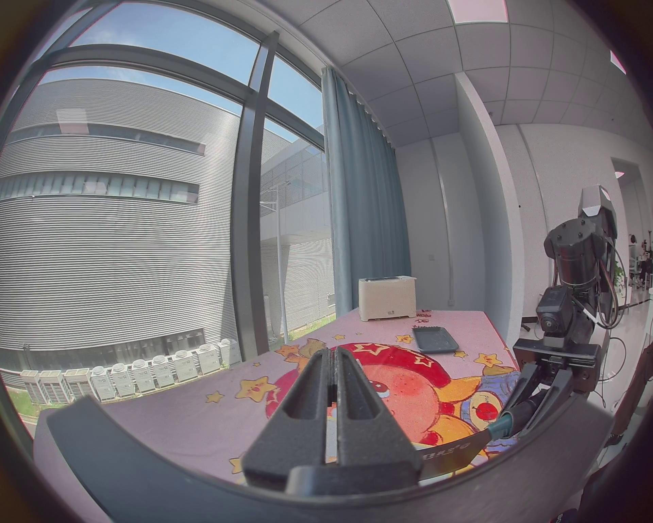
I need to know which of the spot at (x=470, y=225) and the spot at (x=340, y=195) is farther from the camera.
spot at (x=470, y=225)
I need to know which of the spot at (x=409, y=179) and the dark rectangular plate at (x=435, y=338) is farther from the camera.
spot at (x=409, y=179)
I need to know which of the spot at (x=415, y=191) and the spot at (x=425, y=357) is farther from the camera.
spot at (x=415, y=191)
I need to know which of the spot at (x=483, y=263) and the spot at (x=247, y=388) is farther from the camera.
spot at (x=483, y=263)
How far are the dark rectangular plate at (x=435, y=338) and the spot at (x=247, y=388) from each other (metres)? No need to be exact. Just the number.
0.5
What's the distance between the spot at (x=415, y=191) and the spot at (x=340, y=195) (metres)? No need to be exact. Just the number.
2.4
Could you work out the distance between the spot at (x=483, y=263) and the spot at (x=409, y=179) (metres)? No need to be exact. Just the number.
1.9
